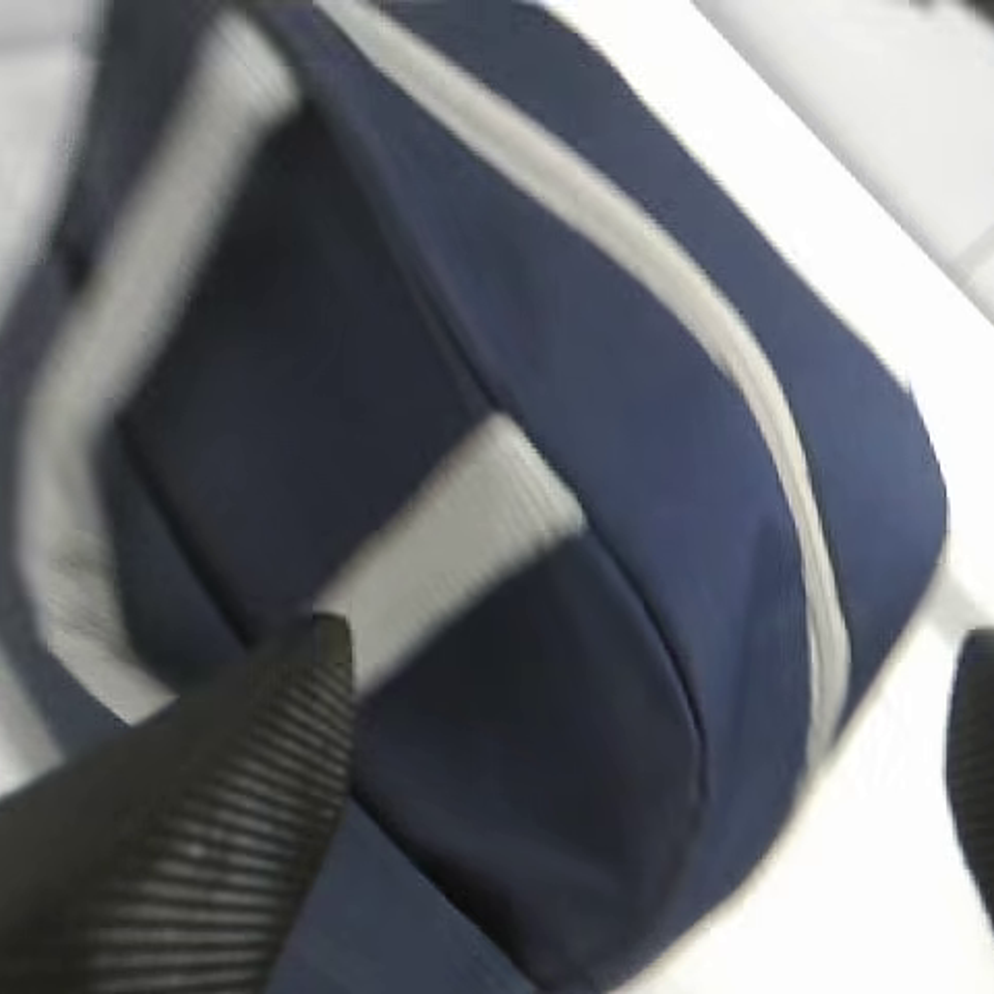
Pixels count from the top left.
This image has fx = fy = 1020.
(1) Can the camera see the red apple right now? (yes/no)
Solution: no
